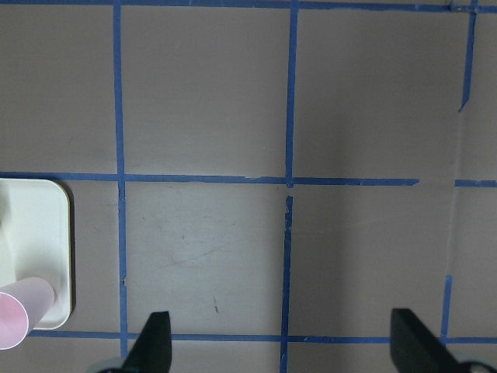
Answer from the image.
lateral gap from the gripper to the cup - 304 millimetres to the left.
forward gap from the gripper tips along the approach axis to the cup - 292 millimetres.
